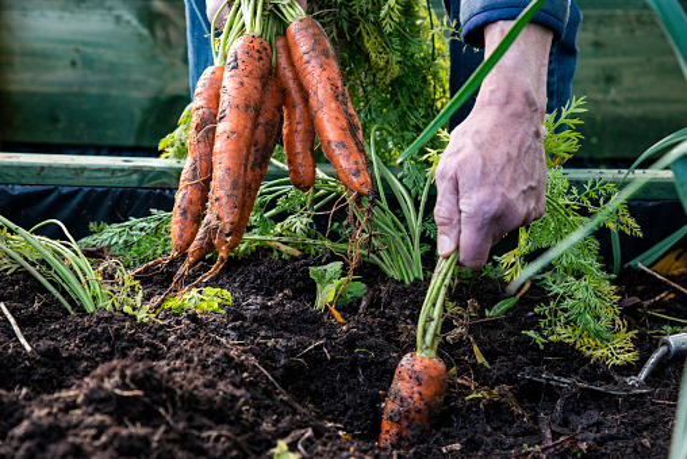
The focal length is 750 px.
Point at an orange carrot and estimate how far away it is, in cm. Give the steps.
Pixel: (235, 130)
Edge pixels: (222, 257), (252, 35)
Span in pixels = sqrt((252 - 222)^2 + (257 - 35)^2) = 224 px
Physical span: about 18.8 cm
Distance from the camera = focal length * physical span / span in pixels = 750 * 18.8 / 224 = 62.9 cm
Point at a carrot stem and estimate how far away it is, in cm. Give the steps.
Pixel: (434, 308)
Edge pixels: (422, 356), (453, 252)
Span in pixels = sqrt((453 - 422)^2 + (356 - 252)^2) = 109 px
Physical span: about 7.7 cm
Distance from the camera = focal length * physical span / span in pixels = 750 * 7.7 / 109 = 53.0 cm
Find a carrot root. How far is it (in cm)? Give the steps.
Pixel: (196, 161)
Edge pixels: (180, 252), (214, 67)
Span in pixels = sqrt((214 - 180)^2 + (252 - 67)^2) = 188 px
Physical span: about 16.5 cm
Distance from the camera = focal length * physical span / span in pixels = 750 * 16.5 / 188 = 65.8 cm
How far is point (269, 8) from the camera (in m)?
0.678
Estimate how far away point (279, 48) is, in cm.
68.7
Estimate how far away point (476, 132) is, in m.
0.530
